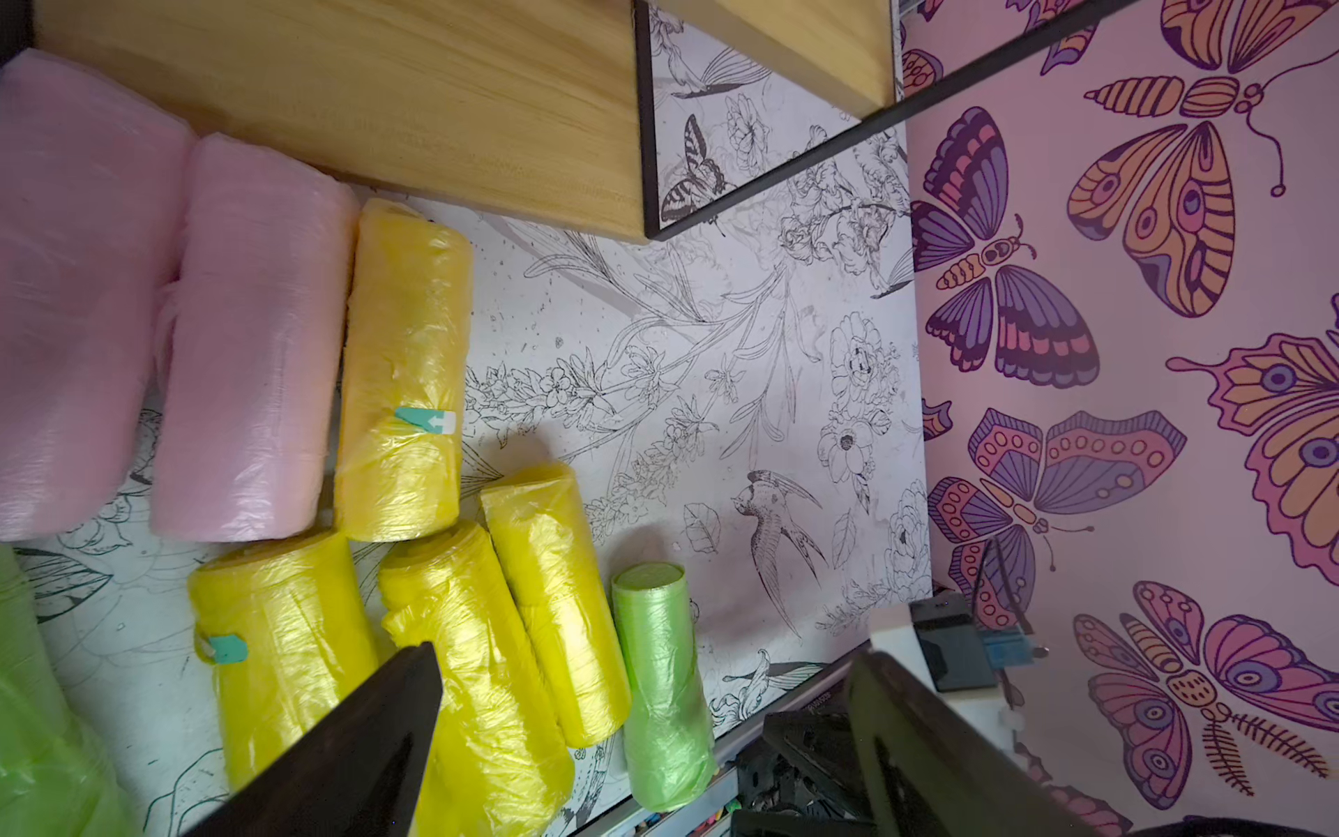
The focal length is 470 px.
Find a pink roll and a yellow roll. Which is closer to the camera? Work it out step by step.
Pink roll: at (253, 309), depth ≈ 17.7 cm
Yellow roll: at (397, 472), depth ≈ 20.3 cm
Depths: 17.7 < 20.3
Closer: pink roll
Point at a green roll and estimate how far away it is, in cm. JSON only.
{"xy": [667, 730], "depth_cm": 28.6}
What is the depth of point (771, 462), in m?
0.415
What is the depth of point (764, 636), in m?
0.402
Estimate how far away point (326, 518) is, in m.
0.215
